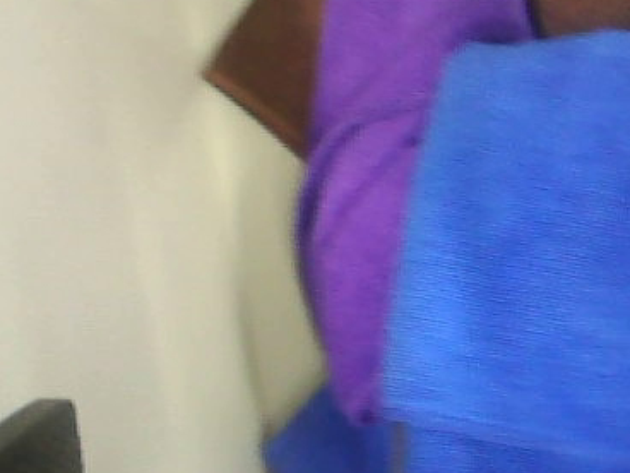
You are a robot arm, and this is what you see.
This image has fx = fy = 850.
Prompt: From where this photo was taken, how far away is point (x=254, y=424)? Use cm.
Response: 37.9

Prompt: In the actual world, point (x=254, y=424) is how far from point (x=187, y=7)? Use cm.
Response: 18.7

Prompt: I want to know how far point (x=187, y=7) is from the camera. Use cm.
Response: 39.2

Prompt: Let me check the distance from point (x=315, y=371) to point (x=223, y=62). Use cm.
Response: 14.2

